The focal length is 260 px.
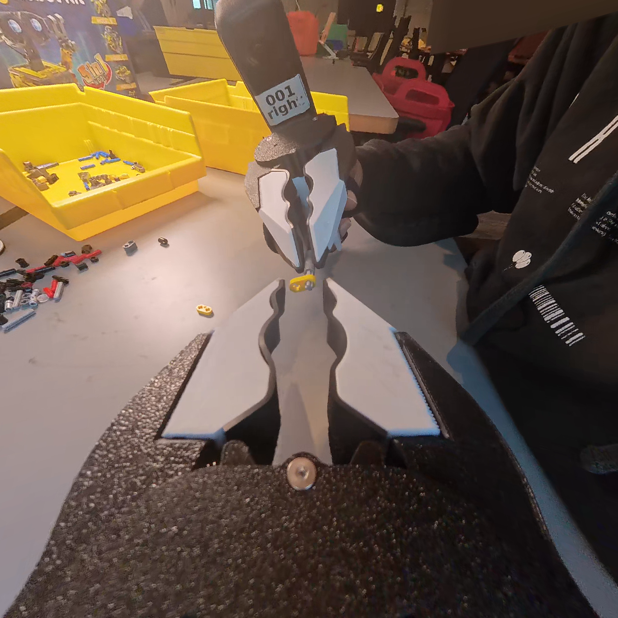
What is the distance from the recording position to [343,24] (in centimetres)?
332.6

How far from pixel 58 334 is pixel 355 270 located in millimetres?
290

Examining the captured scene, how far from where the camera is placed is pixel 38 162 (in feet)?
1.43

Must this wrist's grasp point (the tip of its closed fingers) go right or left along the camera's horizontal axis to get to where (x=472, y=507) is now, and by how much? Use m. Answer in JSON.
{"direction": "right", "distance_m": 0.030}

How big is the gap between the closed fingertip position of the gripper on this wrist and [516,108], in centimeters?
30.9

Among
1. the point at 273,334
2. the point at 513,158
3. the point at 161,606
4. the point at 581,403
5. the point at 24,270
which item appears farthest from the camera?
the point at 513,158

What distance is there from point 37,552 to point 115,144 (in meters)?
0.57

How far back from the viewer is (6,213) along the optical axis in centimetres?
34.6

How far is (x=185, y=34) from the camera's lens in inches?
28.86

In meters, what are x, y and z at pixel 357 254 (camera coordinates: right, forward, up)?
(0.062, 0.327, 0.068)

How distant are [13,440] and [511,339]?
0.34 m

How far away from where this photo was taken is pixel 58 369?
20.2 cm

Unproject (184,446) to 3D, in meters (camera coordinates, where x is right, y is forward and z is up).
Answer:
(-0.029, 0.060, -0.032)

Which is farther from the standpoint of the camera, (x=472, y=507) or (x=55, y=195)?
(x=55, y=195)

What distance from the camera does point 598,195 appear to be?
15.0 cm

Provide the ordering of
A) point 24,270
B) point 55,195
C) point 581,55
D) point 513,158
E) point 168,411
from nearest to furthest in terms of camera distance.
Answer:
point 168,411 → point 581,55 → point 24,270 → point 513,158 → point 55,195

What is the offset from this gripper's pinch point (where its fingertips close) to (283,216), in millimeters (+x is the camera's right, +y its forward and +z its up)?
(-17, 22, 48)

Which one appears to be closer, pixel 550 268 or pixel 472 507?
pixel 472 507

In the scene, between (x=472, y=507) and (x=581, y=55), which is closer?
(x=472, y=507)

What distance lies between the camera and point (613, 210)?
0.496 feet

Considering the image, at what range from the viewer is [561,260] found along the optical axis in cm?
16.4

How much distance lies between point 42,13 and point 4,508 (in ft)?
2.18

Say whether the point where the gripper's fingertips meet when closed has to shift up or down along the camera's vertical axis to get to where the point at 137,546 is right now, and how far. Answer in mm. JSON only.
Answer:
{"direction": "down", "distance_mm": 53}

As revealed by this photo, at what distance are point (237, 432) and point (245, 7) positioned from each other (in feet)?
0.78

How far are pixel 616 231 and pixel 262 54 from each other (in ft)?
0.82

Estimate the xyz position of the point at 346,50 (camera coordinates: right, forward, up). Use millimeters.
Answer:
(435, 3036, 3029)

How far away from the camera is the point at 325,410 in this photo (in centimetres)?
19.1
